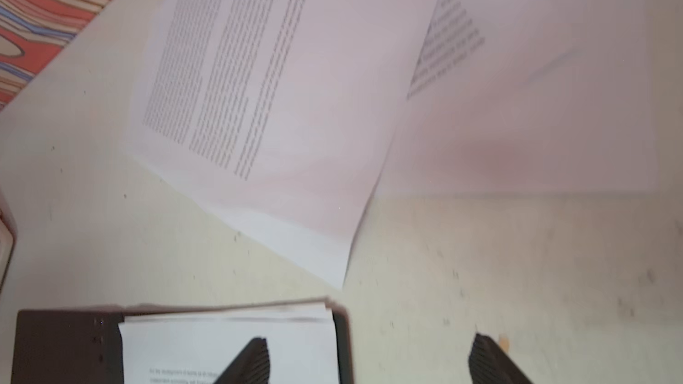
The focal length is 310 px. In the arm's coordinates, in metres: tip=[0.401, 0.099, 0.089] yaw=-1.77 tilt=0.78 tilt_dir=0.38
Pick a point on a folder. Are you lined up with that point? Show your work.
Folder: pixel (62, 371)
Going straight down, the gripper lands at: (430, 306)
Offset right in the picture ~ -0.399 m
Offset up in the picture ~ -0.099 m
Picture right, in the arm's axes = (cos(yaw), sin(yaw)) = (cos(-1.77), sin(-1.77)) = (-0.198, -0.980)
Picture up, in the arm's axes = (-sin(yaw), cos(yaw)) = (0.980, -0.198)
Move = offset right * picture right + offset up * picture up = -0.399 * (-0.198, -0.980) + (-0.099) * (0.980, -0.198) = (-0.018, 0.411) m
Goal = tip + move = (0.401, 0.099) + (-0.018, 0.411) = (0.383, 0.510) m
Length of the move = sqrt((-0.018)**2 + 0.411**2) = 0.411 m
Lined up (within 0.02 m)? 0.411 >= 0.02, so no
